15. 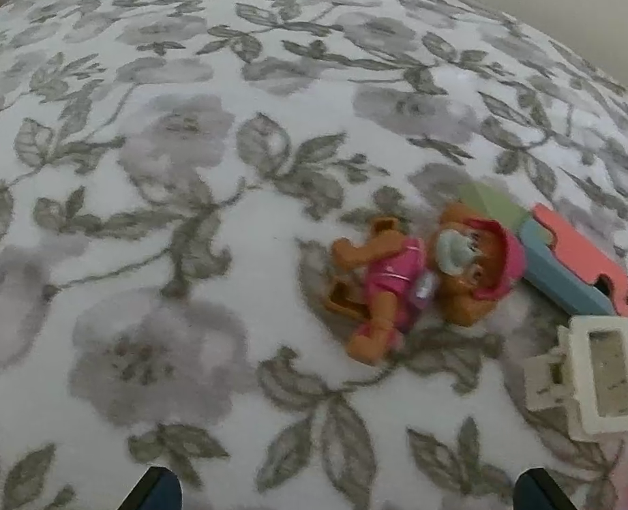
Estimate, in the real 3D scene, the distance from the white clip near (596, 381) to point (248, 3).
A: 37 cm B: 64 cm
A
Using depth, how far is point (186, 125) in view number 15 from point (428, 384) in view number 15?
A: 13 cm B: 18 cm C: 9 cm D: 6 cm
B
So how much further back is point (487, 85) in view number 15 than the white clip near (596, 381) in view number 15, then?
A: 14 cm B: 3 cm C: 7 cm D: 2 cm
A
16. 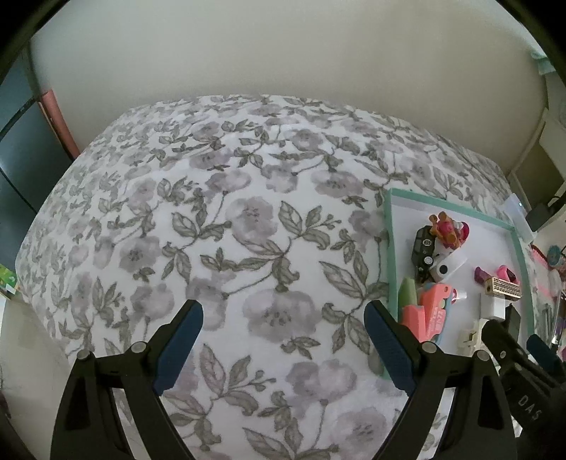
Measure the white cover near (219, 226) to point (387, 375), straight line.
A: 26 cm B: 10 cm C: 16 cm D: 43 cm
A
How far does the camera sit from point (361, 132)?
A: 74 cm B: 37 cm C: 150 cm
B
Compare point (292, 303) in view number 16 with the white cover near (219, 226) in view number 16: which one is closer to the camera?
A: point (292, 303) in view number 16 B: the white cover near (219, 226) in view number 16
A
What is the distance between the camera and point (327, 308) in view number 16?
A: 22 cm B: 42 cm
A
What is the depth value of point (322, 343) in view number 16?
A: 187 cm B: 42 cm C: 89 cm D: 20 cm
D
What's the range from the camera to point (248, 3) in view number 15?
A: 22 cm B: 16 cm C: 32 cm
C
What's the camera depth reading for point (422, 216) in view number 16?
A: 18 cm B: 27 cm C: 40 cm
B
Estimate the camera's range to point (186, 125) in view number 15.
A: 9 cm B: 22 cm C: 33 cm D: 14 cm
B
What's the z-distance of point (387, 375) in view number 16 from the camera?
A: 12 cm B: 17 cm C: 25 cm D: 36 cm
B
